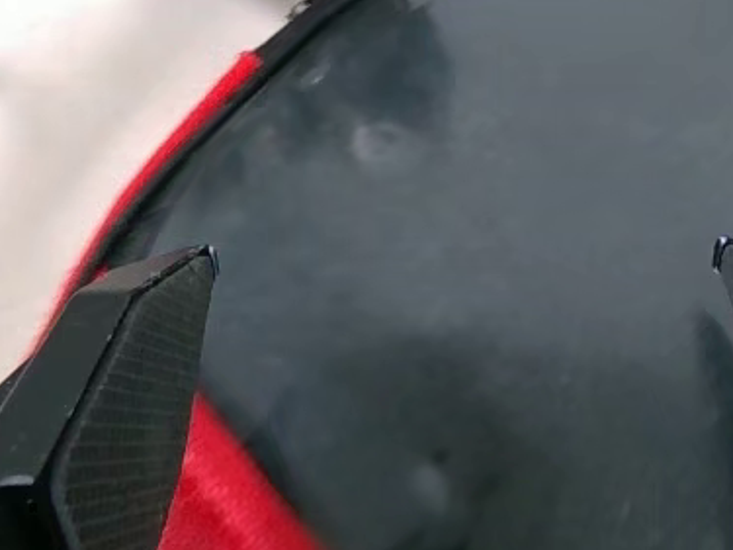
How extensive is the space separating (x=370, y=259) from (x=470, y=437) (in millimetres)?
37

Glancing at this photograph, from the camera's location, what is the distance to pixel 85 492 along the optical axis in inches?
2.62

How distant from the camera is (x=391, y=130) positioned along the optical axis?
0.15 metres

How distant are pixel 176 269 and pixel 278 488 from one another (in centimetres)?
4.5

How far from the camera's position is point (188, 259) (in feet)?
0.32

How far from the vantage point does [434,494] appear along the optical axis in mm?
118

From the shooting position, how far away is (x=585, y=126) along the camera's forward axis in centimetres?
14.5

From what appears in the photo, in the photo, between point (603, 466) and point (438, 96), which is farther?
point (438, 96)

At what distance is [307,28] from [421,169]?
4.8 cm

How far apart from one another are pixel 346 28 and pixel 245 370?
3.22 inches

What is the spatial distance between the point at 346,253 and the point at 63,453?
84 millimetres

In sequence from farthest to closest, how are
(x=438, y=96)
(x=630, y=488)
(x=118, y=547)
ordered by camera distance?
(x=438, y=96) > (x=630, y=488) > (x=118, y=547)

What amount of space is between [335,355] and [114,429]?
2.46 inches

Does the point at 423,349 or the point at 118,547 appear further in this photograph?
the point at 423,349

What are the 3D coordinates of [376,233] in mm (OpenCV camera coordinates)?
(2, -8, 143)

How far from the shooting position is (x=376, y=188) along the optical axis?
149mm

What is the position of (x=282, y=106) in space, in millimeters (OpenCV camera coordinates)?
(-18, -36, 165)

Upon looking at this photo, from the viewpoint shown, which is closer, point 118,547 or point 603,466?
point 118,547

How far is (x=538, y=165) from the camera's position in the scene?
14.3 cm

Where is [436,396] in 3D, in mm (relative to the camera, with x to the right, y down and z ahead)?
(11, 19, 125)

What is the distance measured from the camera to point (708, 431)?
0.376ft

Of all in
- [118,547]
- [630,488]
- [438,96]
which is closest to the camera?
[118,547]

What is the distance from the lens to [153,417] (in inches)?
3.22
